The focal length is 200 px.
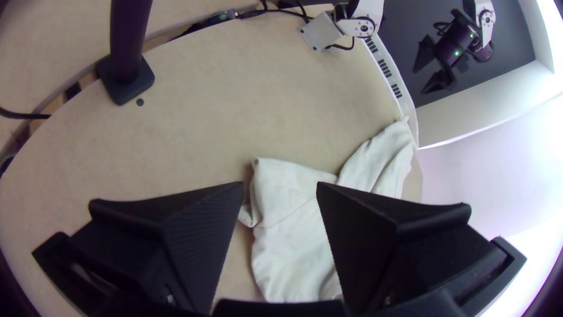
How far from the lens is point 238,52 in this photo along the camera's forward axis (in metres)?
0.234

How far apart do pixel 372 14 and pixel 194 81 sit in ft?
0.978

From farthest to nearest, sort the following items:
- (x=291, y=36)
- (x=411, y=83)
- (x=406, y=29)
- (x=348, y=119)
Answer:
(x=411, y=83)
(x=406, y=29)
(x=348, y=119)
(x=291, y=36)

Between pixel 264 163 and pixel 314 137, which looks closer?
pixel 264 163

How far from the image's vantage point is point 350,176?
29.0 cm

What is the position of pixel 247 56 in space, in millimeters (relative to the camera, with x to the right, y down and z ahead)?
(-44, -100, 242)

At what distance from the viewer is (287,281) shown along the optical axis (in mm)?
174

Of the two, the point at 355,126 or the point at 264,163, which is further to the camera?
the point at 355,126

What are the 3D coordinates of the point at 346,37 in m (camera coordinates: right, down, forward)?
(0.178, -0.268, 0.489)

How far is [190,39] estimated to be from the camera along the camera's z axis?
193 millimetres

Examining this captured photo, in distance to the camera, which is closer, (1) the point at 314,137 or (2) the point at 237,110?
(2) the point at 237,110

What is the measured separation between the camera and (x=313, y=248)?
8.68 inches

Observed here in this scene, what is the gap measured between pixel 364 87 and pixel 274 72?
0.942ft

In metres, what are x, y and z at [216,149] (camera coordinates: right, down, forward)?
(-0.062, 0.014, 0.184)

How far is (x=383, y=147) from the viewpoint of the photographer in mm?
399

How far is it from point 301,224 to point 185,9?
291 millimetres

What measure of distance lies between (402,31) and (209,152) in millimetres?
1427

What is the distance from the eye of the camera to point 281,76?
0.272m

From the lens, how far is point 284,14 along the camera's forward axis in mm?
327

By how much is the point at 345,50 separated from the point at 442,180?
0.781 meters

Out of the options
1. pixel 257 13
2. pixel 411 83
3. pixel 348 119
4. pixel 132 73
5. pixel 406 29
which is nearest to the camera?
pixel 132 73

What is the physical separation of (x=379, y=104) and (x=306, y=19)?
0.295 meters

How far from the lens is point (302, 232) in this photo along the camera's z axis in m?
0.206
